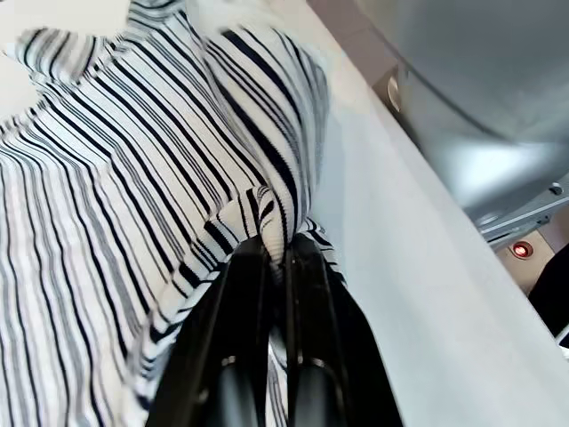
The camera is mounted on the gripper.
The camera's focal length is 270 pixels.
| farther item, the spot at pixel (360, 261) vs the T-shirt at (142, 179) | The T-shirt at (142, 179). |
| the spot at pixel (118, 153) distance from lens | 187 mm. |
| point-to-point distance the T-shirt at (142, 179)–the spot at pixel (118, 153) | 31 mm. |
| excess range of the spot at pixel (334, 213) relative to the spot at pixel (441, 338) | 35 mm. |
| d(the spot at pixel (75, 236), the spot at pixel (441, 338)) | 217 mm. |
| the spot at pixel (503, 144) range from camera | 152 mm. |
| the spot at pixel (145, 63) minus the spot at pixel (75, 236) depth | 29 mm. |
